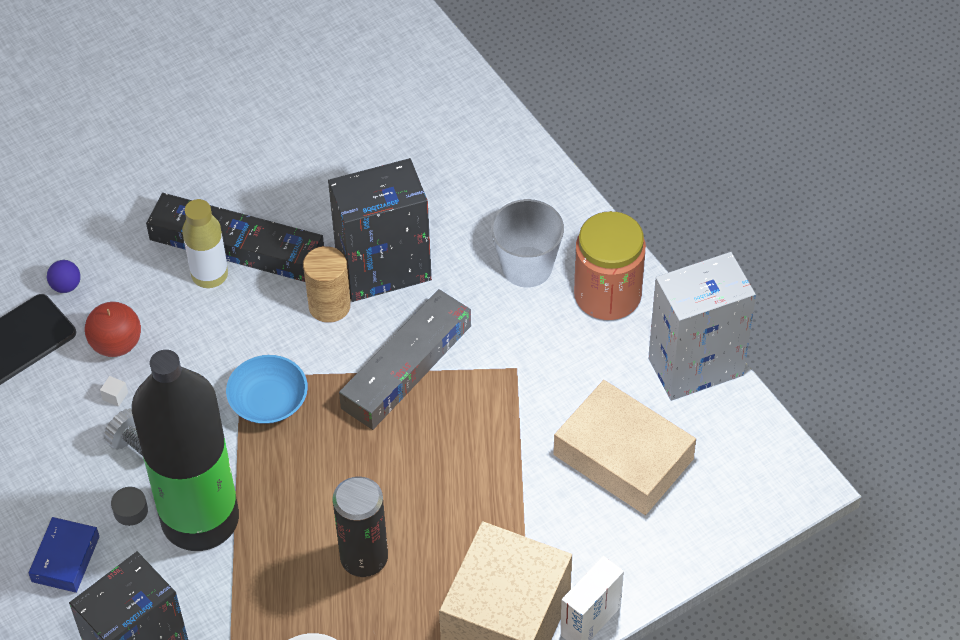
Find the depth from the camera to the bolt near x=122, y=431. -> Roughly 8.3 ft.
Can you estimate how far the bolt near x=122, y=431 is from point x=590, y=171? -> Roughly 5.1 ft.
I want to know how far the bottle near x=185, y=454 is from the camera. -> Roughly 7.6 ft.
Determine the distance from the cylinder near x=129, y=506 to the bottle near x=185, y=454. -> Roughly 0.7 ft.
